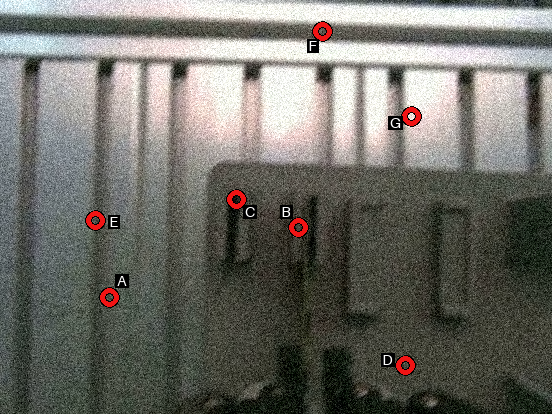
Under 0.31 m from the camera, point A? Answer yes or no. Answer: Yes
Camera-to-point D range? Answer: 0.196 m
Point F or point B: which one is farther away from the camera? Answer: Point F
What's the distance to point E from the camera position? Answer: 0.208 m
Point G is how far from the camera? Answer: 0.212 m
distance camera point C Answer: 0.187 m
